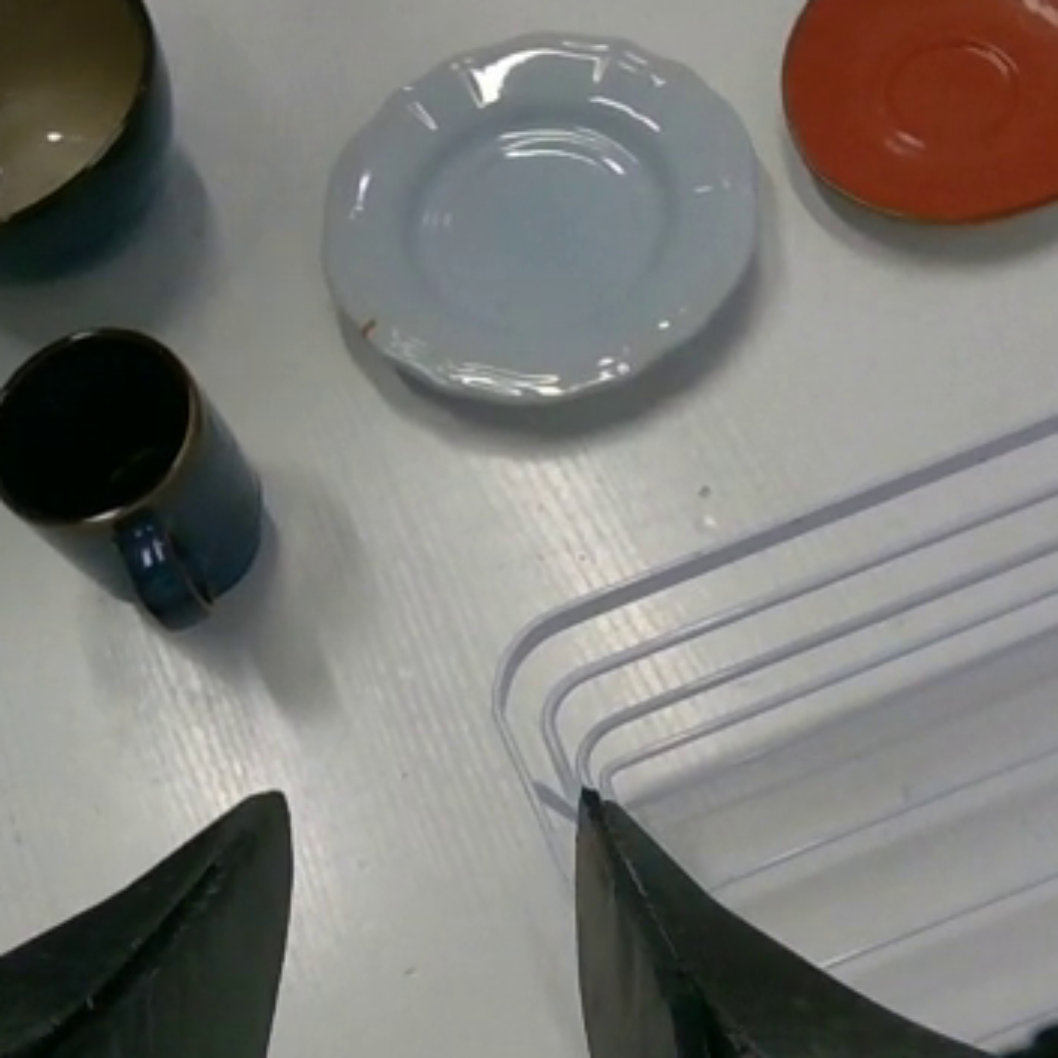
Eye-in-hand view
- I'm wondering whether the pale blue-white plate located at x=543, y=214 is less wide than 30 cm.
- Yes
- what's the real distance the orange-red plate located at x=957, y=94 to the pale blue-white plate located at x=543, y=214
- 14.6 cm
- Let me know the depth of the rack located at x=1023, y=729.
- 34.5 cm
